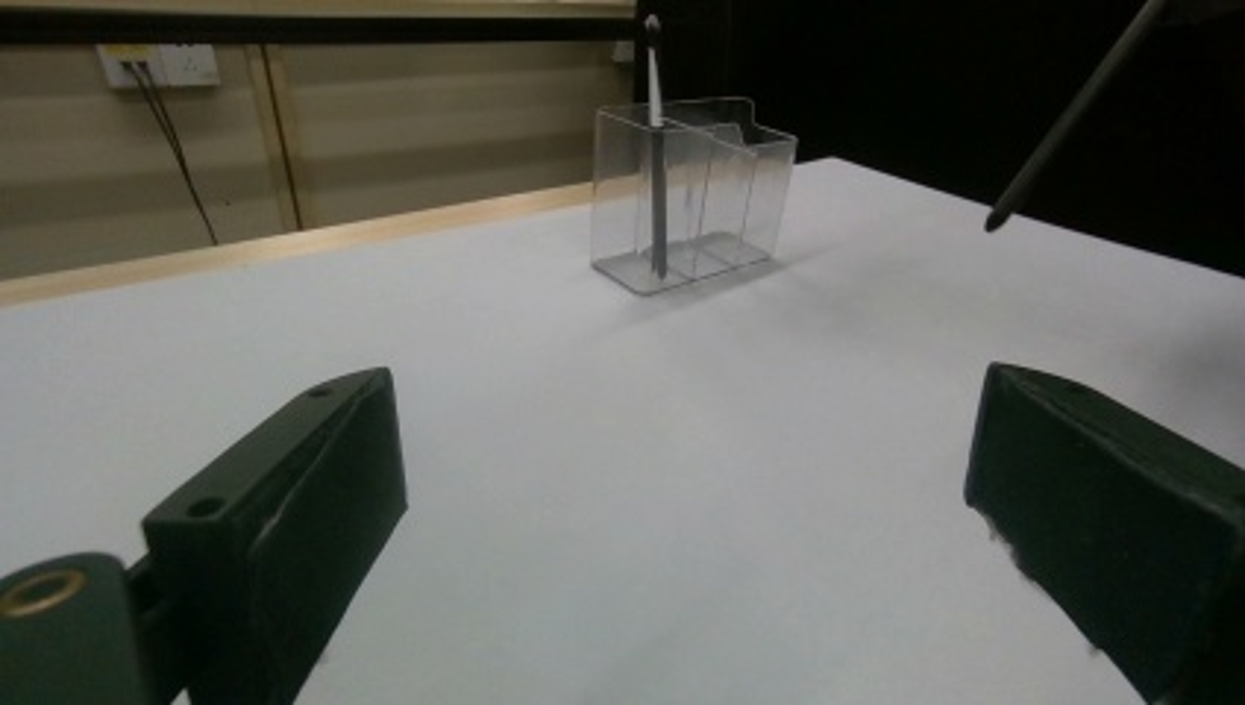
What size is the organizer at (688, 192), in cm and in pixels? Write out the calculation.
Real size ≈ 12.1 cm
Edges: (692, 101), (692, 280)
Size in the image = 280 − 101 = 179 px
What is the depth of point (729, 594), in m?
0.212
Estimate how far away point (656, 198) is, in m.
0.364
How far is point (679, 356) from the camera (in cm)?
33.8
